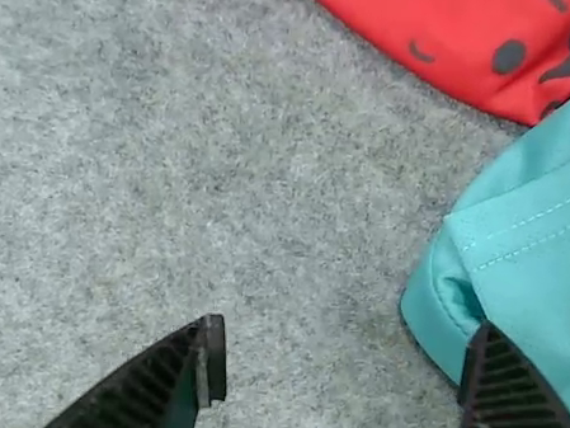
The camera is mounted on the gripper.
<question>What's the distance from my viewpoint to the teal shirt located at [564, 277]?</question>
<answer>15.3 cm</answer>
<question>Estimate depth: the red shirt located at [513, 12].</question>
<answer>16.9 cm</answer>
<question>What is the depth value of the point at [231, 286]?</question>
<answer>19.0 cm</answer>
<question>Would you say the point at [462, 252] is behind the point at [300, 375], depth-wise, from the camera's view? (Y/N)</question>
<answer>N</answer>
<question>I want to know how far the point at [474, 130] is from the camera.</question>
<answer>18.9 cm</answer>
<question>What's the z-distance of the point at [62, 287] from the camera?</question>
<answer>19.0 cm</answer>
<question>Estimate the distance from the camera to the point at [333, 174].</question>
<answer>18.9 cm</answer>
